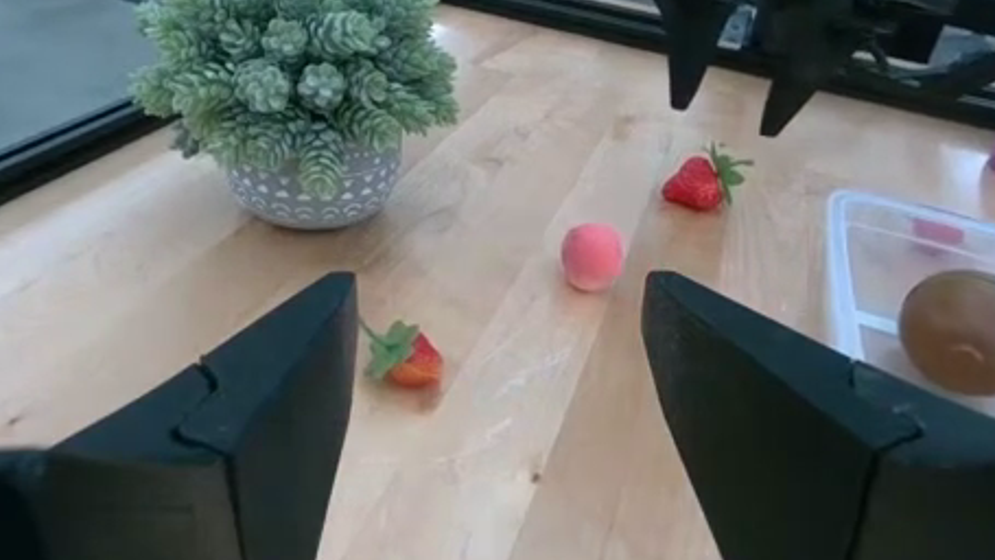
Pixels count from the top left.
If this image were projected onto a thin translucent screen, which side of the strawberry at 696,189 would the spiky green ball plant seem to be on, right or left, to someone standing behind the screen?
Right.
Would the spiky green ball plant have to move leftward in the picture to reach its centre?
No.
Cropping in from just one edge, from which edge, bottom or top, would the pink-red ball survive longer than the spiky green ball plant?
Top.
